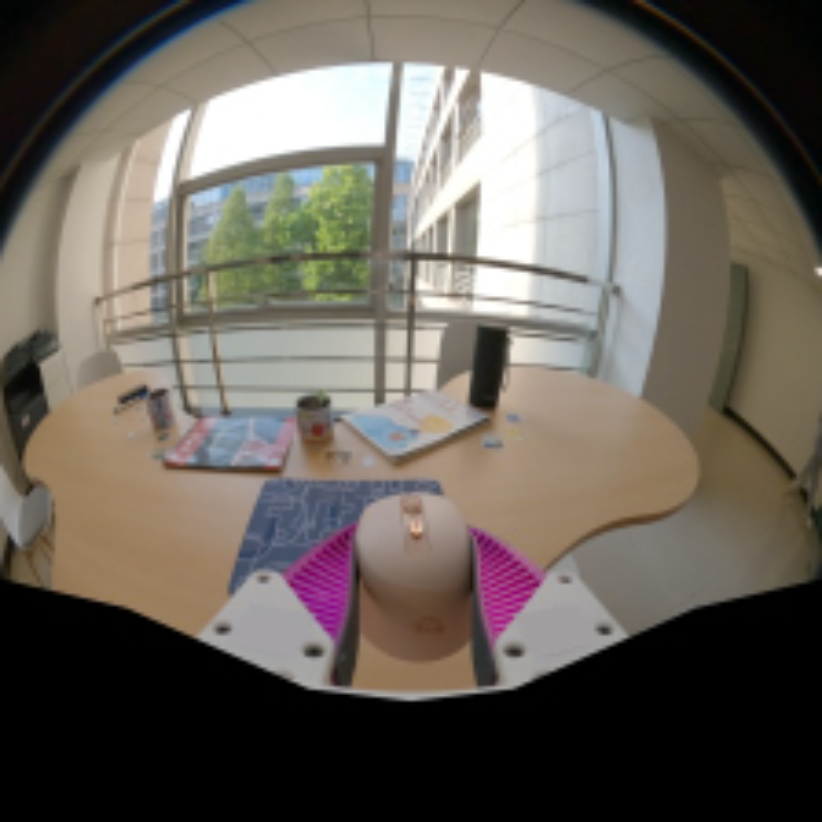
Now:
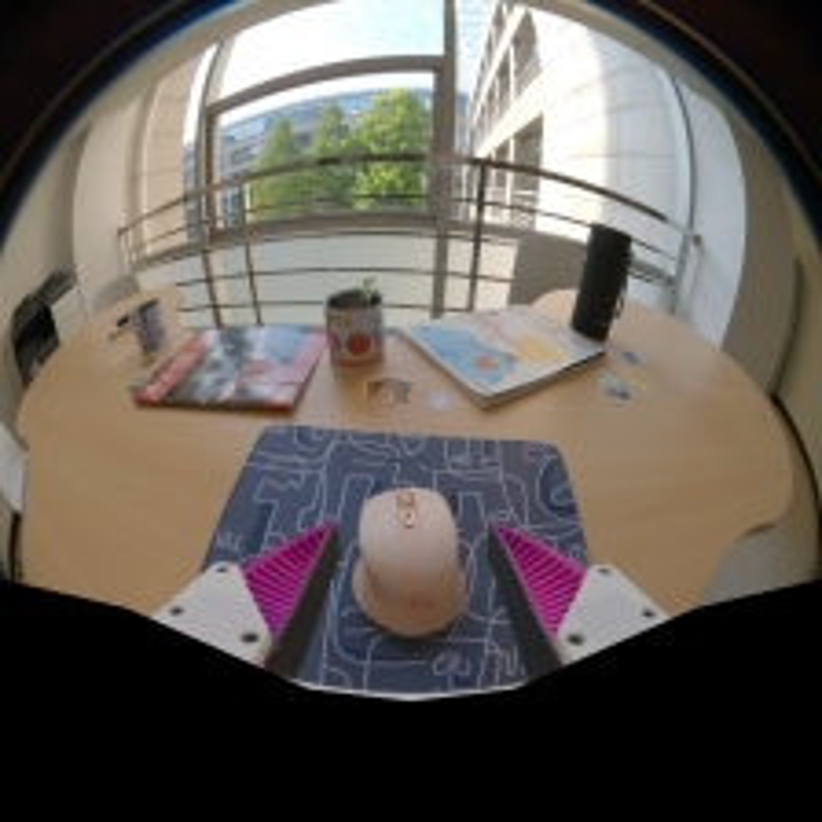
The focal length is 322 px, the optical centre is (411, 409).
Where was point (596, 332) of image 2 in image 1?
[487, 403]
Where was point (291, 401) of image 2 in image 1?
[280, 465]
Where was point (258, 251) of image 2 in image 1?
[222, 339]
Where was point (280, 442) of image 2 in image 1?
[276, 487]
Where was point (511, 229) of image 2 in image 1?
[440, 314]
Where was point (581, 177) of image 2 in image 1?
[504, 257]
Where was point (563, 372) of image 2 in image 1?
[450, 437]
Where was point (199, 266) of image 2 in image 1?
[169, 348]
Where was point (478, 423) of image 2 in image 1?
[391, 472]
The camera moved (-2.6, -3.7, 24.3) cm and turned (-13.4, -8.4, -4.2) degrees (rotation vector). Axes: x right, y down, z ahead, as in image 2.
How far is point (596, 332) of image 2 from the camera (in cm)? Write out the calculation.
Match in image 1: (487, 403)
Lens distortion: too large to triangulate
Depth by eye ≈ 50.5 cm
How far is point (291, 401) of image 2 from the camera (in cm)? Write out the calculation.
Match in image 1: (280, 465)
Lens distortion: too large to triangulate
Depth by eye ≈ 33.9 cm
